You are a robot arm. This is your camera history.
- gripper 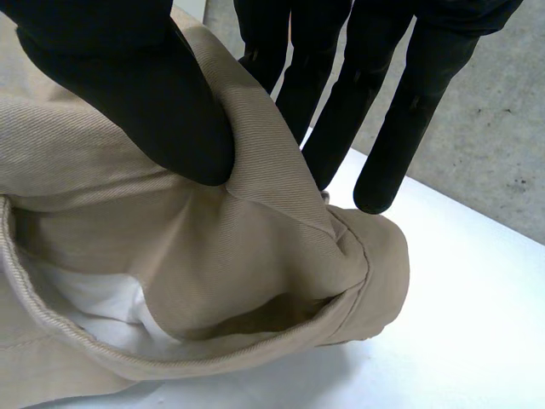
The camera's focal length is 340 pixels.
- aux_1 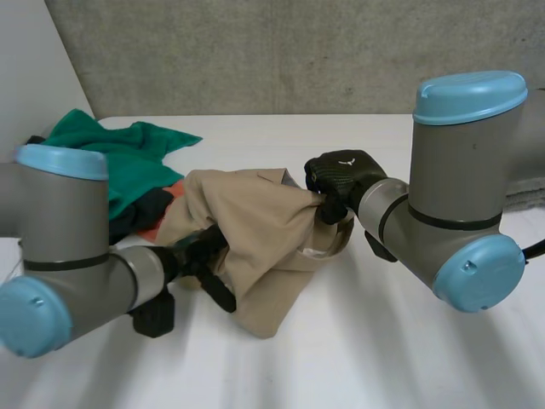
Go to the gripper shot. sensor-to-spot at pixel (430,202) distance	22.7 inches
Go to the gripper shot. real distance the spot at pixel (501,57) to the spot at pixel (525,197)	8.9 inches
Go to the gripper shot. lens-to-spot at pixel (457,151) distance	23.2 inches
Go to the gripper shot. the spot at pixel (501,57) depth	20.4 inches
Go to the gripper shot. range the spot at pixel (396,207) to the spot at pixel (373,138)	7.3 inches
